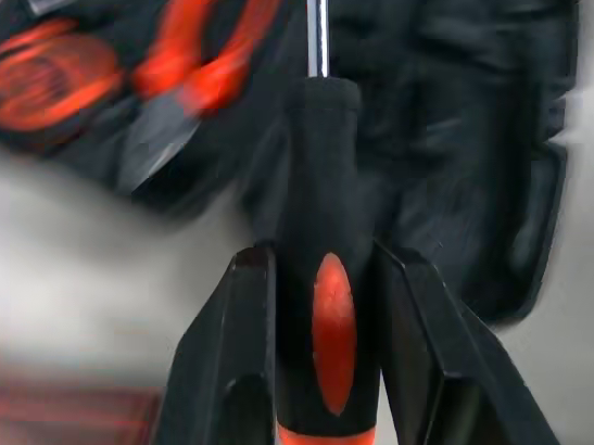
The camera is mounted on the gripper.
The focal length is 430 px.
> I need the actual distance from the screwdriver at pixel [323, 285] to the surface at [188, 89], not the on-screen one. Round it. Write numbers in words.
fourteen centimetres
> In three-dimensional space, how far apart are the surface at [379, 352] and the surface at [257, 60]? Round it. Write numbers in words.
fifteen centimetres
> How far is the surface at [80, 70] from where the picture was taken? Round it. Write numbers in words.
nineteen centimetres
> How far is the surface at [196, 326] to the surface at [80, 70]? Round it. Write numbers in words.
seventeen centimetres
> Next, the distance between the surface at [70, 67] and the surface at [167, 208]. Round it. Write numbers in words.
eight centimetres
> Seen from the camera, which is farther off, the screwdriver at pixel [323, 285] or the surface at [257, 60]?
the surface at [257, 60]
